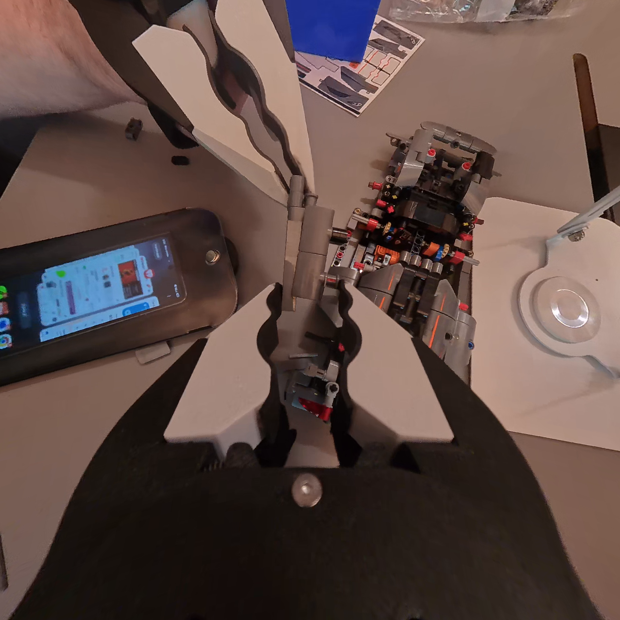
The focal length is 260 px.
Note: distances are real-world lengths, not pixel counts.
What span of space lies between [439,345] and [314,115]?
0.903 feet

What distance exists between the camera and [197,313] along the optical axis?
0.208 meters

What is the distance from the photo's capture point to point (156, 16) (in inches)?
4.71

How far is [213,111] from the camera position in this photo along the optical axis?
0.132 meters

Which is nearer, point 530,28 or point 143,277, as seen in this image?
point 143,277

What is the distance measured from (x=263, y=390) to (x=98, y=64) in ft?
0.794

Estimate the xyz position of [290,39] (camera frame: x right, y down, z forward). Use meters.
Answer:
(-0.010, -0.135, 0.130)

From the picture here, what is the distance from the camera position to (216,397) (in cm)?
7.2

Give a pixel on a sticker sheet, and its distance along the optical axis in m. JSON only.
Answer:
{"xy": [362, 74], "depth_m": 0.307}

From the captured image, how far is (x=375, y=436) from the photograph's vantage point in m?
0.068

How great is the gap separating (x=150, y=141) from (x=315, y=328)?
25.0cm

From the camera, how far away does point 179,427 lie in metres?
0.064

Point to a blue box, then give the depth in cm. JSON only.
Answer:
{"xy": [332, 26], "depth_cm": 27.8}

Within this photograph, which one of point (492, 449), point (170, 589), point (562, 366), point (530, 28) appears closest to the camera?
point (170, 589)

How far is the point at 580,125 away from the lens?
311 mm

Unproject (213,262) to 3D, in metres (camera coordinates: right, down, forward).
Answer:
(-0.079, -0.039, 0.214)

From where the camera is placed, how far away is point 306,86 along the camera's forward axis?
0.295 metres

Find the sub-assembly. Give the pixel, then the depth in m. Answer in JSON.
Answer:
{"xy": [309, 242], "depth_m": 0.137}

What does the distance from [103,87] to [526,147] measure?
1.355 ft
